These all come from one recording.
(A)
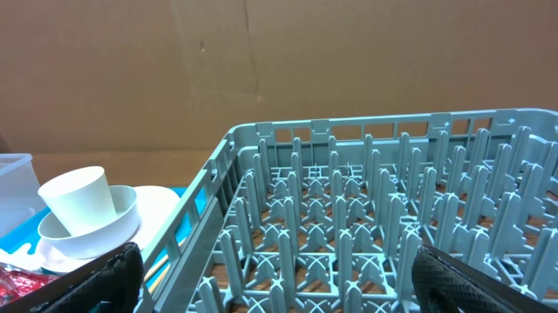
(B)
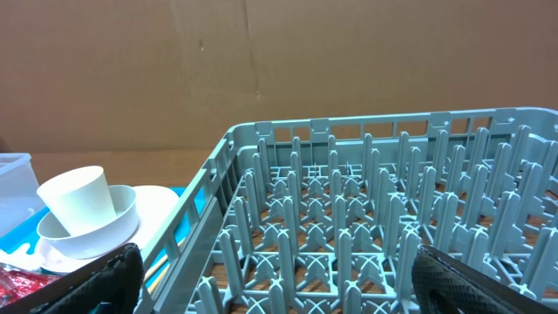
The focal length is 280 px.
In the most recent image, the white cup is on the left.
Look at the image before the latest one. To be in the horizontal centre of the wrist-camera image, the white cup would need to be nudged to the right.
